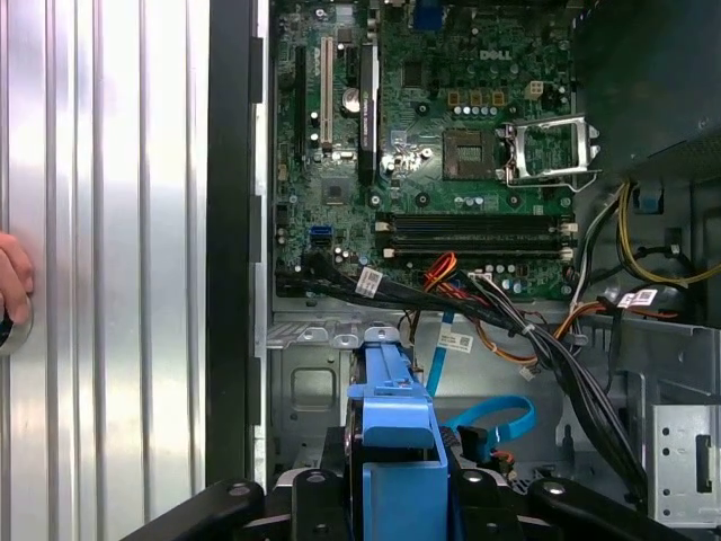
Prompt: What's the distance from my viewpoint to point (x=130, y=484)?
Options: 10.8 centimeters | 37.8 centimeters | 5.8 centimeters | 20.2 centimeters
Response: 37.8 centimeters

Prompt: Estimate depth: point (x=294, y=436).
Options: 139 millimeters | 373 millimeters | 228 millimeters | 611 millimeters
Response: 373 millimeters

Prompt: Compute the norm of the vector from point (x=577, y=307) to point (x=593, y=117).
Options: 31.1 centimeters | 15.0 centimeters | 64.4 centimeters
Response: 15.0 centimeters

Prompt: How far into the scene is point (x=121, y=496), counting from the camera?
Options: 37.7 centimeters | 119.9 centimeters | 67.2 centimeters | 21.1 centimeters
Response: 37.7 centimeters

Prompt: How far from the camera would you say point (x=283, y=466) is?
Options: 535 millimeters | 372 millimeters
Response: 372 millimeters

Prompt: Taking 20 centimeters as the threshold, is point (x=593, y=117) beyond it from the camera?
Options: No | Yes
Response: Yes

